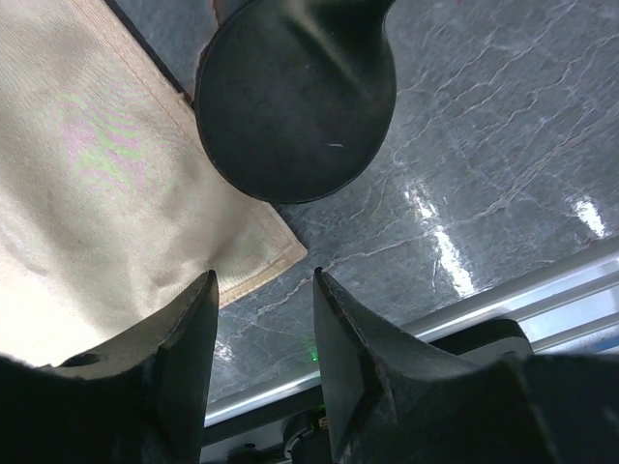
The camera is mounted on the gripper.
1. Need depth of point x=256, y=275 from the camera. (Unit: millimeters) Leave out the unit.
159
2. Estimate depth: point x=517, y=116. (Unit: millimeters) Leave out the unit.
131
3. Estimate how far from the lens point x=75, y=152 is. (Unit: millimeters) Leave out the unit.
118
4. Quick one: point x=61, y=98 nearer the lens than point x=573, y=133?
yes
